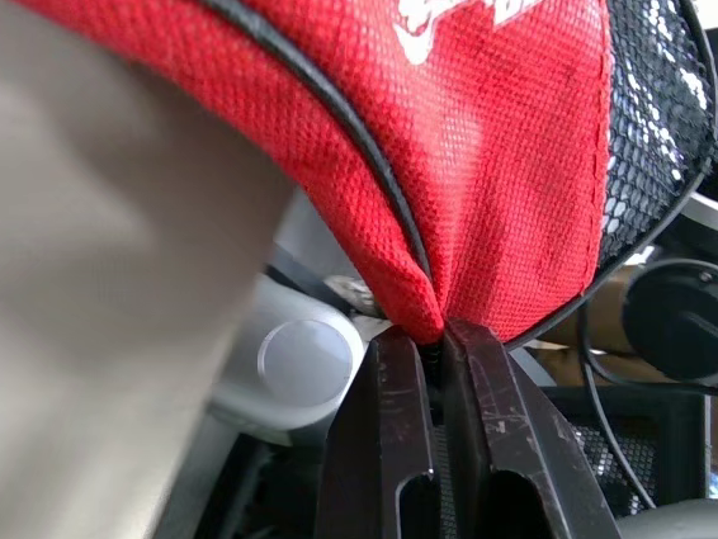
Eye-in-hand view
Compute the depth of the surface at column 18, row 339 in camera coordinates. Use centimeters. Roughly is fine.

Around 10 cm

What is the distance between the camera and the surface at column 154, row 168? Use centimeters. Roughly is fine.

Around 11 cm

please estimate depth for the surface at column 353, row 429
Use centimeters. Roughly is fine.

Around 7 cm

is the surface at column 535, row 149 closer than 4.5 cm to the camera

No

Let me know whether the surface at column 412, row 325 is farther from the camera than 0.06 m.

Yes

